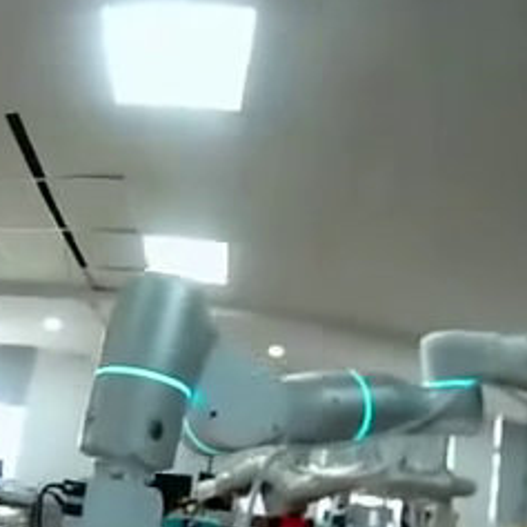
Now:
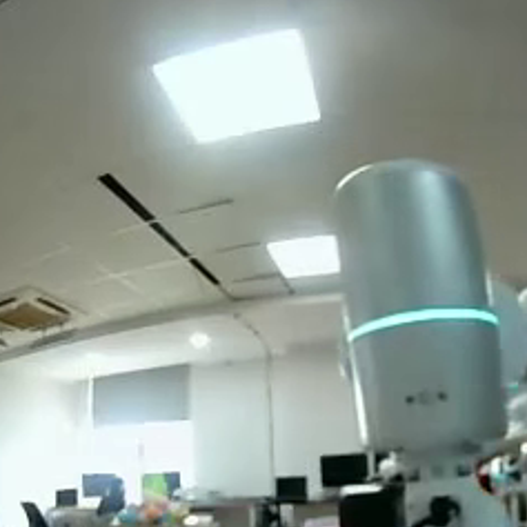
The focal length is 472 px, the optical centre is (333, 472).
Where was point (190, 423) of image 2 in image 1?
[23, 411]
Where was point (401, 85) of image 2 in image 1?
[333, 98]
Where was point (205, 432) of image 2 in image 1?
[36, 424]
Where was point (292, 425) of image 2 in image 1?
hidden
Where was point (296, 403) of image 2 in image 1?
hidden
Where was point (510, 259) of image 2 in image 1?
[382, 307]
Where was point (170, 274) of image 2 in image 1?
[41, 243]
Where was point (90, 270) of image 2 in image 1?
out of view
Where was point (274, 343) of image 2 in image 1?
hidden
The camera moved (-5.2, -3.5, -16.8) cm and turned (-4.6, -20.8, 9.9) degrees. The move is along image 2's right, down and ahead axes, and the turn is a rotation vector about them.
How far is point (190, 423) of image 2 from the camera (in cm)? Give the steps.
Match in image 1: (23, 411)
Lens distortion: too large to triangulate
Depth ~ 504.2 cm
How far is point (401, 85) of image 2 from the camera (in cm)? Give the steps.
Match in image 1: (333, 98)
Lens distortion: too large to triangulate
Depth ~ 149.7 cm
